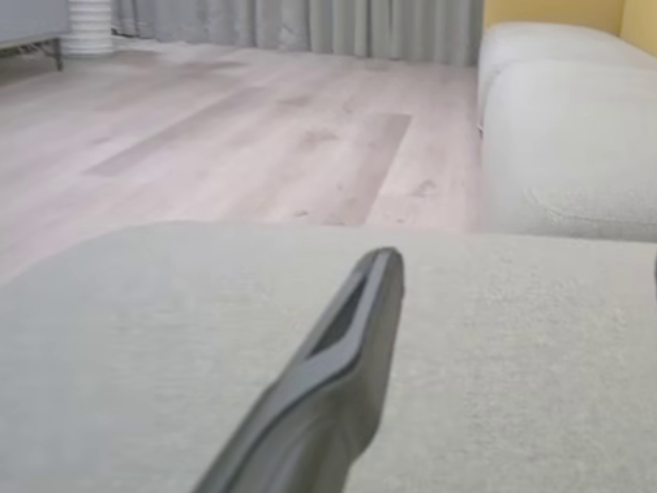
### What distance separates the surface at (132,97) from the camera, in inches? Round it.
104 inches from the camera.

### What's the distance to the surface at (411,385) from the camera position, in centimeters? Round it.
The surface at (411,385) sits about 32 centimeters away.

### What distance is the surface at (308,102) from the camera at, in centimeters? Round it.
It's roughly 261 centimeters from the lens.

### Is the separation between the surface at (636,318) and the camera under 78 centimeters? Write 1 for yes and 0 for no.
1

